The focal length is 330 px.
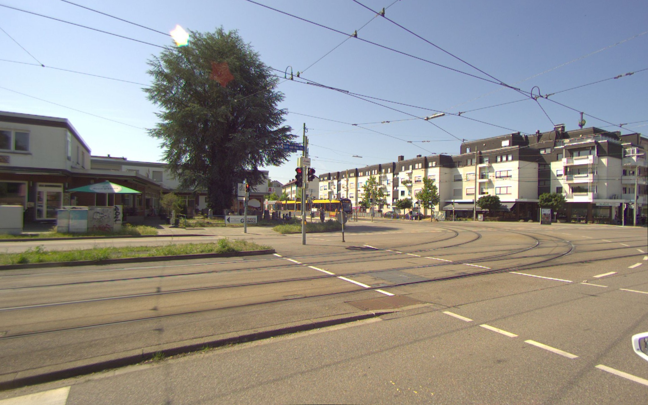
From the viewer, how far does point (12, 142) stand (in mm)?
21074

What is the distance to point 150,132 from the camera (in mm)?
34270

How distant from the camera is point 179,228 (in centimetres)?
2065

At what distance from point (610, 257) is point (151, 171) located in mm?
46735

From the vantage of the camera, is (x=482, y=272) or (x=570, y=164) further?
(x=570, y=164)

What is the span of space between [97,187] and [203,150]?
12.1 metres

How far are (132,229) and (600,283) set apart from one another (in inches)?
805

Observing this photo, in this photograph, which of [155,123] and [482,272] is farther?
[155,123]

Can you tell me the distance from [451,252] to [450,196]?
6033 centimetres

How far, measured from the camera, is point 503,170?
193 ft

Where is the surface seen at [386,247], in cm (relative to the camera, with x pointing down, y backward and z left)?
(160, -1283, -233)

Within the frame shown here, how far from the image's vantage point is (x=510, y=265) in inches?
367

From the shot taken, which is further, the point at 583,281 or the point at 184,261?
the point at 184,261

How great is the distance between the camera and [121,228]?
18.6 metres

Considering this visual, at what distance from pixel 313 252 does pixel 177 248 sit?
427 centimetres

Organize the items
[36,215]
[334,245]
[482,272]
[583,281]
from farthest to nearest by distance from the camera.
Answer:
1. [36,215]
2. [334,245]
3. [482,272]
4. [583,281]

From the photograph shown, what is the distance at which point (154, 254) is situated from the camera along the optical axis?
958 cm

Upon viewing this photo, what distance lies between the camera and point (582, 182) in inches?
2121

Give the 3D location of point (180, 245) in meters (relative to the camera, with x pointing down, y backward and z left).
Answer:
(1.24, -10.56, 4.64)

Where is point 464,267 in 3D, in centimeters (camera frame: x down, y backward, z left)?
(159, -885, -369)

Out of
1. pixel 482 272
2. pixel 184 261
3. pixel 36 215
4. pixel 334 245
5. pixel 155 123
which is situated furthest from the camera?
pixel 155 123

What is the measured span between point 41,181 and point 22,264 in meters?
20.2

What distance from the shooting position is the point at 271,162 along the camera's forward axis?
38.4 m
